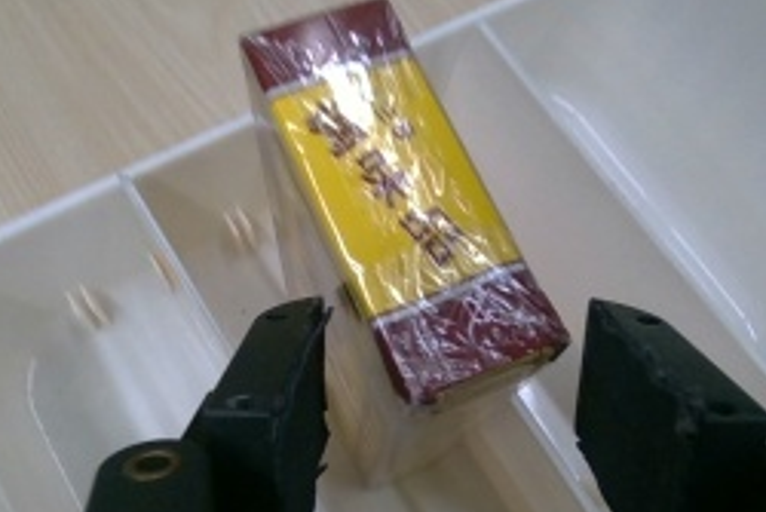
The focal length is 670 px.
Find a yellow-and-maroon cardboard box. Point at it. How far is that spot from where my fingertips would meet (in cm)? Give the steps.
Where the fingertips would meet: at (440, 339), depth ≈ 11.2 cm
Yellow-and-maroon cardboard box: at (455, 308), depth ≈ 8.8 cm
Forward = object depth - fingertip depth = 8.8 - 11.2 = -2.4 cm
Right of the fingertips ≈ 0.0 cm
Down from the fingertips ≈ -0.5 cm
Distance = sqrt(forward^2 + right^2 + down^2) = sqrt((-2.4)^2 + 0.0^2 + (-0.5)^2) = 2.5 cm
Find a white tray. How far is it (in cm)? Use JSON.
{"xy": [749, 176], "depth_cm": 20.3}
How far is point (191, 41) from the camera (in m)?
0.245
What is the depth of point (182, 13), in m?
0.249
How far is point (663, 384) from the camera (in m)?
0.075
